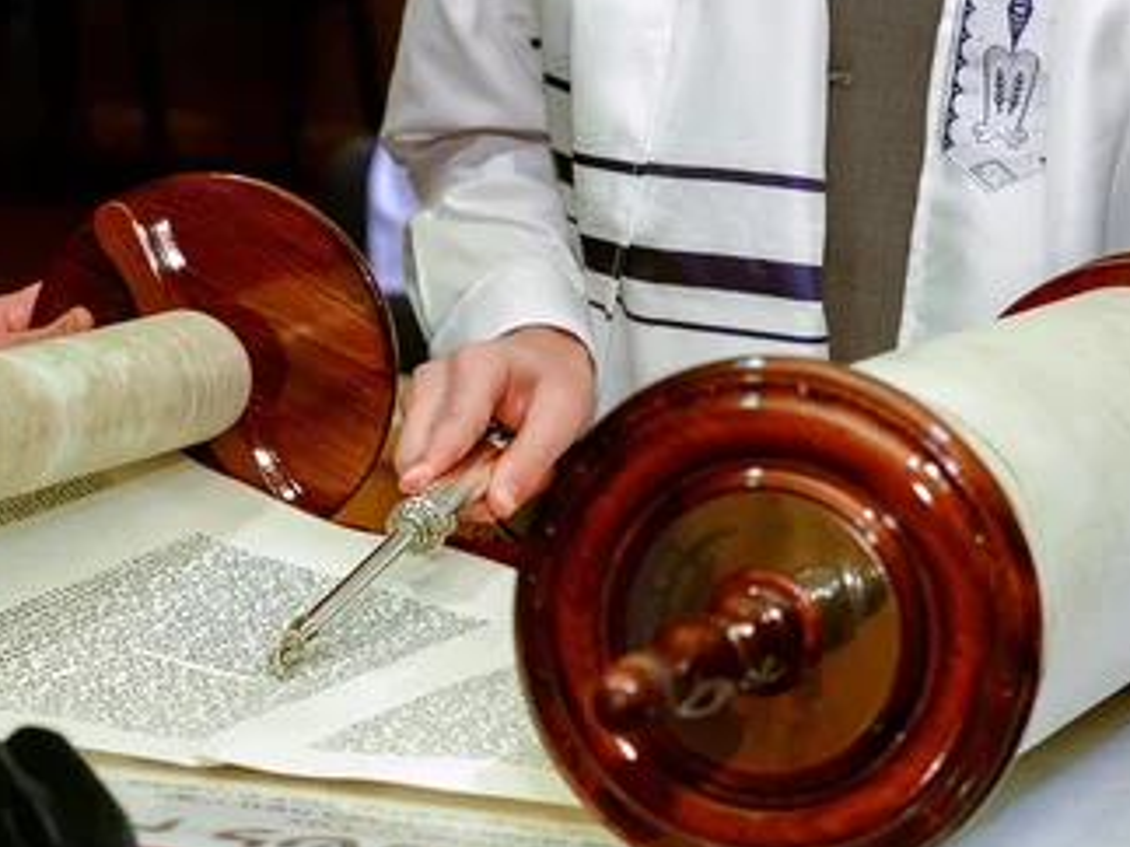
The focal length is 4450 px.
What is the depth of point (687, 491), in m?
1.80
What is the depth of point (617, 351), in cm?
249.5
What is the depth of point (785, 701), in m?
1.78
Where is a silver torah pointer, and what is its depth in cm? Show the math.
Pixel: (400, 540)
Endpoints: (271, 670), (509, 435)
Size in pixels = √((509 - 271)² + (670 - 435)²) = 334 px
Physical size ≈ 15.8 cm
Distance = focal length × physical size / size in pixels = 4450 × 15.8 / 334 = 210.5 cm
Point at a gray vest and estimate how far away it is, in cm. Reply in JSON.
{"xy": [883, 117], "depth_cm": 246.0}
